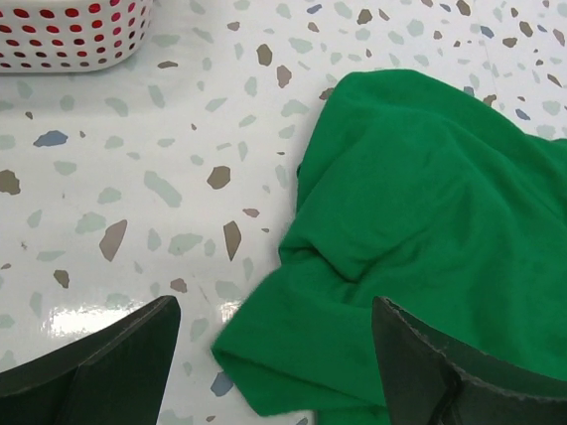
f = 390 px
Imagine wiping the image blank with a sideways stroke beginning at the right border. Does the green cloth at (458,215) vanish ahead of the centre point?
Yes
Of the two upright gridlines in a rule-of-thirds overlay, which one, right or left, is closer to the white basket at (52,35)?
Left
